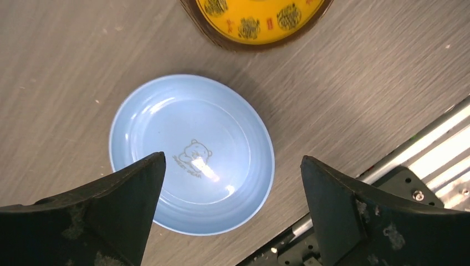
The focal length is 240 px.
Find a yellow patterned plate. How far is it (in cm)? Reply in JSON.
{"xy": [244, 24], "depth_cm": 24.1}
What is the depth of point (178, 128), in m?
0.293
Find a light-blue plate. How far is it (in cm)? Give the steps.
Pixel: (185, 117)
Endpoints: (141, 86), (247, 220)
Apparent size = sqrt((247 - 141)^2 + (220 - 86)^2) = 171 px
Real size ≈ 19.8 cm
Depth = focal length * real size / apparent size = 240 * 19.8 / 171 = 27.8 cm
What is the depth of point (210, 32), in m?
0.248
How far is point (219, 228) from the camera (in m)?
0.304
